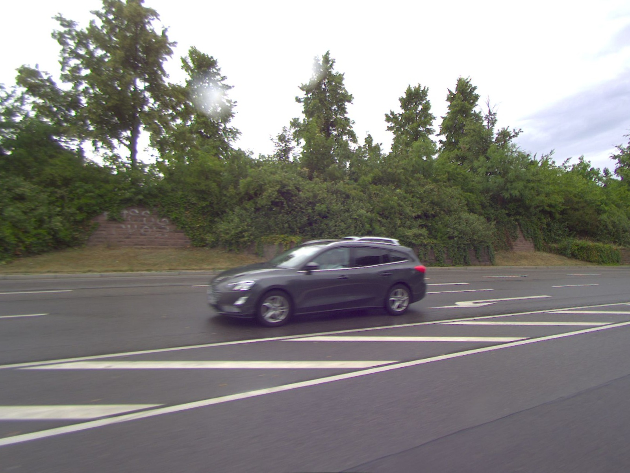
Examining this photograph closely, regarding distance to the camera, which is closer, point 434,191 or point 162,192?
point 162,192

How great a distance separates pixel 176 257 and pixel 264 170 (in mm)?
5613

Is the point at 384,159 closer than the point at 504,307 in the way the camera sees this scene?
No

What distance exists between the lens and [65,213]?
17.2 m

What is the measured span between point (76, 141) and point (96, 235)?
4.36m

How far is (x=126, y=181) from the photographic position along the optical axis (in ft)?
58.7

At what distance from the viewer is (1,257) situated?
48.1 ft

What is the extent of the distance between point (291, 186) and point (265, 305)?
1220cm

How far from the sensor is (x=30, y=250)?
15.9 meters

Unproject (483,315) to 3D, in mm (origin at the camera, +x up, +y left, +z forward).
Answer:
(-1537, -3406, 7661)

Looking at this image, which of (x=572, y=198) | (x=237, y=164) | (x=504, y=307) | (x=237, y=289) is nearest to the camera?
(x=237, y=289)

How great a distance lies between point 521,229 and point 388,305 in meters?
23.3

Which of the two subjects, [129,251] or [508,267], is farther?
[508,267]

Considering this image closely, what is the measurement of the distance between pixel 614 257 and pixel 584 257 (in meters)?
2.95

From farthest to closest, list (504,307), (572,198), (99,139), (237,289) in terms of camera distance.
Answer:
(572,198)
(99,139)
(504,307)
(237,289)

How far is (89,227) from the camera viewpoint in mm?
17506

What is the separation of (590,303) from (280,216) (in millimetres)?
12542

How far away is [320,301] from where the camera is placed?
23.1 ft

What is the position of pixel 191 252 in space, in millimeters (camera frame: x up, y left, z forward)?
(-677, 5524, 17615)

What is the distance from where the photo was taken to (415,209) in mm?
20852

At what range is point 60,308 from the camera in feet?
26.0

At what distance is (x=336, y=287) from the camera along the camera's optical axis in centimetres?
729

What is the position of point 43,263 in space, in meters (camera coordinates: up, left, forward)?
(-0.94, 9.71, 14.38)
